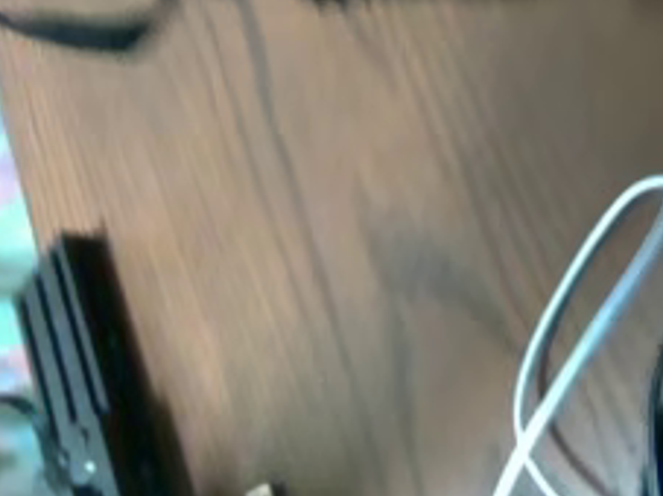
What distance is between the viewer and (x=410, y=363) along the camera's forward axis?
34.2cm

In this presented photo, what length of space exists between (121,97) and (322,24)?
16.3 centimetres

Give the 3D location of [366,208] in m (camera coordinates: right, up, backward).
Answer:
(0.015, 0.015, -0.368)

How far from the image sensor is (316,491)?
0.37m

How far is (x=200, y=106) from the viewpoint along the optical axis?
465 mm

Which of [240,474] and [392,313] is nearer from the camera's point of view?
[392,313]

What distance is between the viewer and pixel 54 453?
0.47 meters

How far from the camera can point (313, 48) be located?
1.327 feet

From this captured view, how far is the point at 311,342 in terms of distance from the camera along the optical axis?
0.39 meters

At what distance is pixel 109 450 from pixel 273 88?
0.18 metres

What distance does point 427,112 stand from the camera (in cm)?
34.8

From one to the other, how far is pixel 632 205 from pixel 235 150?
0.695ft

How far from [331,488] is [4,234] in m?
0.84

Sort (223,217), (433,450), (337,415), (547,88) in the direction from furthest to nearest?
(223,217)
(337,415)
(433,450)
(547,88)

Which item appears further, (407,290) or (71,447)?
(71,447)

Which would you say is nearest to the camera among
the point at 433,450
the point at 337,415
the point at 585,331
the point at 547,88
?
the point at 585,331

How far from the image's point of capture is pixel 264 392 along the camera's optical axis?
40.6 cm

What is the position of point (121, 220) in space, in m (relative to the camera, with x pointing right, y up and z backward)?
(-0.105, 0.014, -0.512)

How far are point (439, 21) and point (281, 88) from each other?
3.62 inches

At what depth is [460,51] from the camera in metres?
0.34

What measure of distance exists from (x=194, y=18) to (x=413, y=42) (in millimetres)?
156

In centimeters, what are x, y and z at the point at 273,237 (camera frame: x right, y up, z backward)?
(-2.3, 0.4, -41.2)

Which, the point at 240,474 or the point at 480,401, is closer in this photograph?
the point at 480,401
